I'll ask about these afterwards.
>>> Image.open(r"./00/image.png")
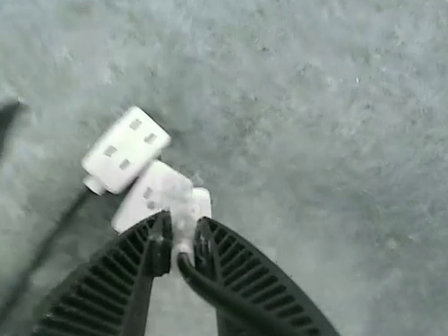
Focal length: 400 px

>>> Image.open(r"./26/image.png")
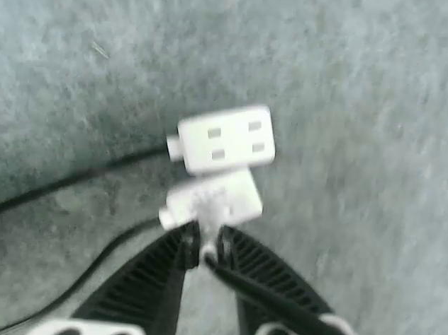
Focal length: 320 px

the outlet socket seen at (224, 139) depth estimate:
6.7 inches
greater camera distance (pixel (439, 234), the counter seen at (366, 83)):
pixel (439, 234)
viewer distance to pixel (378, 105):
7.4 inches
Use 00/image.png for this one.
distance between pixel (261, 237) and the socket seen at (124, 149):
4.1 inches
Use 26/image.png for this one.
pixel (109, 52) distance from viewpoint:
6.7 inches
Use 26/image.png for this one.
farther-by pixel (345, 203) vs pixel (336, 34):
1.3 inches
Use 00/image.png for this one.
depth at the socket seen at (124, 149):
9.5 inches
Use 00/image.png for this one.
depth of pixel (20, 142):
10.0 inches
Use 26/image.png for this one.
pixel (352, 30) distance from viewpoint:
6.9 inches
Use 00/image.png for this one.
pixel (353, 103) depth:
10.5 inches
